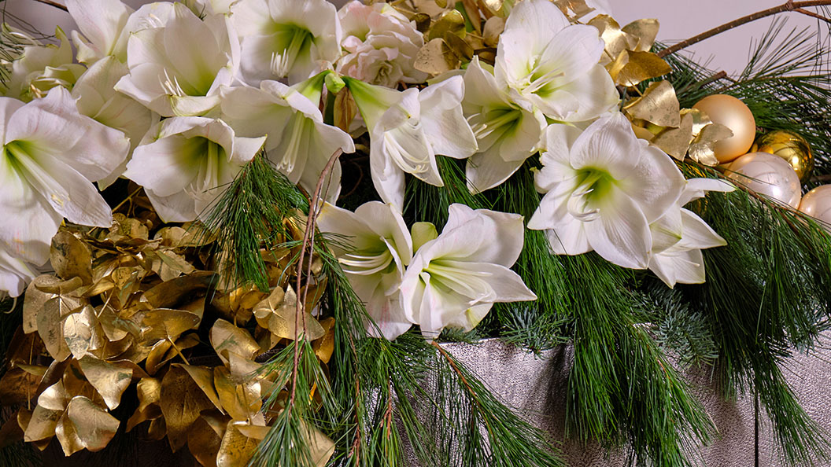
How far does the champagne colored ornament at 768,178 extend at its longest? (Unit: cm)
9.0 cm

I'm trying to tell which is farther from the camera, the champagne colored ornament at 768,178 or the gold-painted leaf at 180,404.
The champagne colored ornament

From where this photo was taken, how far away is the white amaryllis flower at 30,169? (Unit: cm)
89.8 cm

